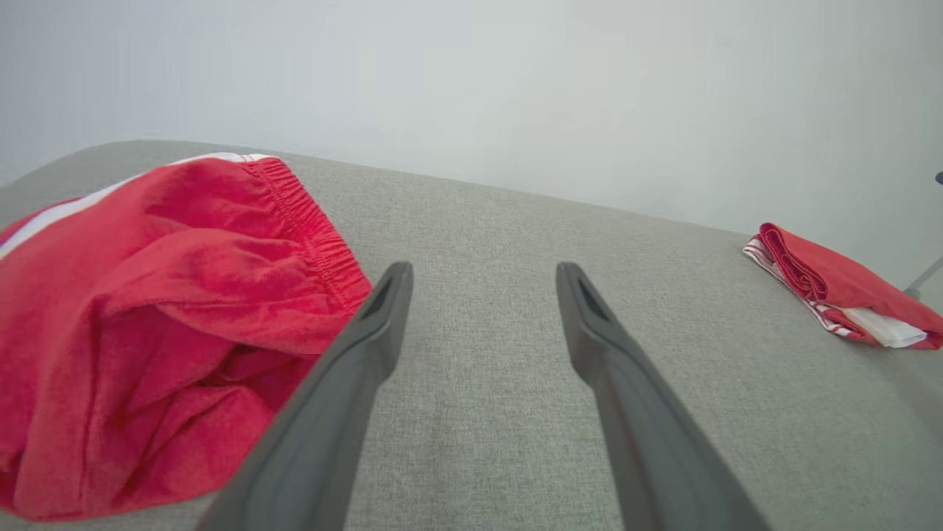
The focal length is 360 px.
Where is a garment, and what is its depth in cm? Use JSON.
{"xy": [185, 285], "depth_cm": 10.5}
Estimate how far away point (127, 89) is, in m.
0.417
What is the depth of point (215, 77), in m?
0.423
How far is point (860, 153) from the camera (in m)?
0.594
